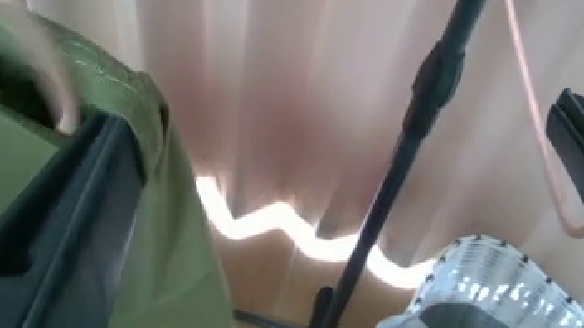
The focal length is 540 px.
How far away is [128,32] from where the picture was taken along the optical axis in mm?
880

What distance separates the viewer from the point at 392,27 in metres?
0.769

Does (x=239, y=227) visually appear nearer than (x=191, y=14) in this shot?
No

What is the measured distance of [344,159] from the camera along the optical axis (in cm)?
102.7

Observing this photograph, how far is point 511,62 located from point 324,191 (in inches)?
18.75

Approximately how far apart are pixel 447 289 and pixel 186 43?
1.847 ft

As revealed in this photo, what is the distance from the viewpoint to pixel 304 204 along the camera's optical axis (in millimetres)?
1173

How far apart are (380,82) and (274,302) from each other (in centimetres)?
50.1

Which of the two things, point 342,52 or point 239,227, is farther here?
point 239,227

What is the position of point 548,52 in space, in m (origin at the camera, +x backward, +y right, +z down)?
(-0.756, 0.376, -0.164)

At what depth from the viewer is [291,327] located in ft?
3.419

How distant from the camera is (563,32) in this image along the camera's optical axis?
72.6 centimetres

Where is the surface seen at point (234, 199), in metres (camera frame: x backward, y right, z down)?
(-1.204, -0.124, 0.078)

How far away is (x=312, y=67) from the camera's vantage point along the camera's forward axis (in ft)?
2.823

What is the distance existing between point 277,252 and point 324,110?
371mm

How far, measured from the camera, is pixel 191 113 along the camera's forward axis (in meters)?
1.014

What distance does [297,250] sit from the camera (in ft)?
3.834

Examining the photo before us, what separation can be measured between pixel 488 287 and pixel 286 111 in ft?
1.447

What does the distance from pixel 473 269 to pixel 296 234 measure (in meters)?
0.483

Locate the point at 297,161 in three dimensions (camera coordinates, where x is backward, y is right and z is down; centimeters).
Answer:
(-106.0, 1.3, -0.5)
